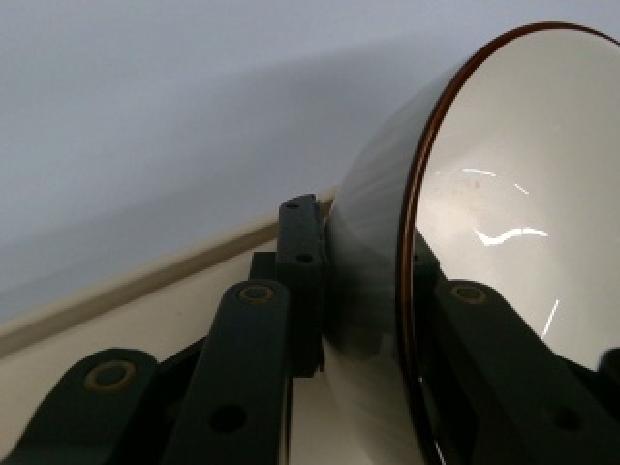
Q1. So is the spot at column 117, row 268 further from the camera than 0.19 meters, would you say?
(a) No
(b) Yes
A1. (a)

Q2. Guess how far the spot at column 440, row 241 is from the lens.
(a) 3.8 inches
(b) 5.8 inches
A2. (b)

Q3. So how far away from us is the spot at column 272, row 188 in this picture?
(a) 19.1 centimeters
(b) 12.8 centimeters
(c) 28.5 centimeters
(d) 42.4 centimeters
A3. (b)

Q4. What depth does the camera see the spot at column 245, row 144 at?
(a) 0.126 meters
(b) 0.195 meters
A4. (a)

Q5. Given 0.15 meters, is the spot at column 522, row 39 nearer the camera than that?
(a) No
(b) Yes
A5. (b)

